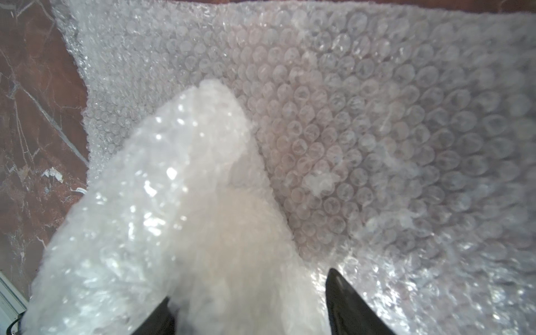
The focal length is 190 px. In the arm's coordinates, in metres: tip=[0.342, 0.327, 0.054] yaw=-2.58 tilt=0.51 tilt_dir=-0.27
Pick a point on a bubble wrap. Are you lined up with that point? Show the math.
Bubble wrap: at (386, 98)
Going straight down, the gripper lands at: (285, 237)
Error right in the image: about 0.058 m
Error up in the image: about 0.086 m
Image right, in the arm's axes = (cos(yaw), sin(yaw)) = (cos(-2.58), sin(-2.58)) = (-0.846, -0.533)
Image up, in the arm's axes = (-sin(yaw), cos(yaw)) = (0.533, -0.846)
Move = error right * image right + error up * image up = 0.058 * (-0.846, -0.533) + 0.086 * (0.533, -0.846) = (-0.003, -0.104) m
New position = tip + move = (0.342, 0.327) + (-0.003, -0.104) = (0.339, 0.223) m
Length of the move = sqrt((-0.003)^2 + (-0.104)^2) = 0.104 m
Lined up (within 0.02 m)? 0.104 >= 0.02, so no
